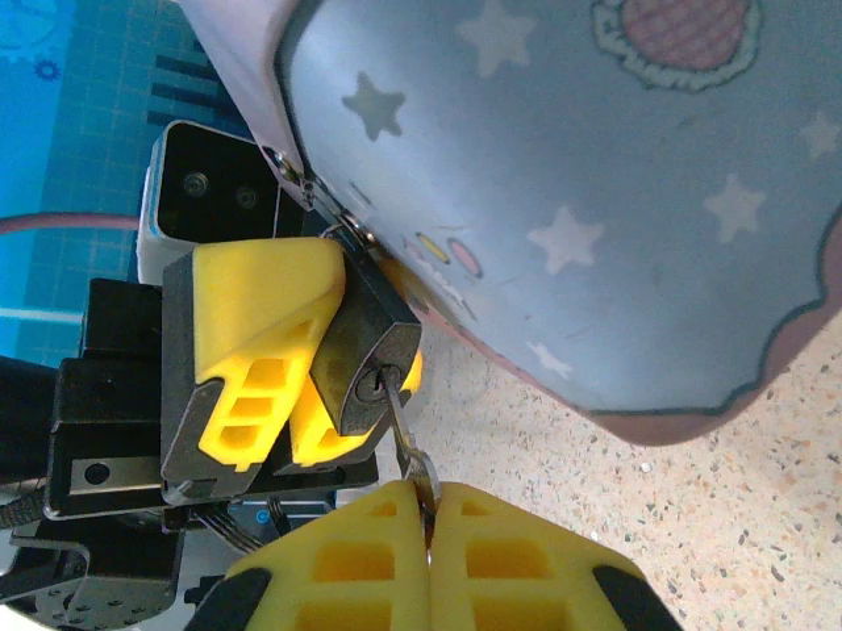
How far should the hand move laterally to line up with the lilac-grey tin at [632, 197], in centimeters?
1.8cm right.
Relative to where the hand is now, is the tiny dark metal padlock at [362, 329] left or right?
Left.
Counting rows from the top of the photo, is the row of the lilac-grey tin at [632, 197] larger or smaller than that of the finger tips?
Smaller.
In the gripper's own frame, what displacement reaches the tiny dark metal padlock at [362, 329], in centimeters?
1.4cm left; 2.3cm up; 2.8cm forward.
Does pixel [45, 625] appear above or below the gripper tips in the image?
Below.
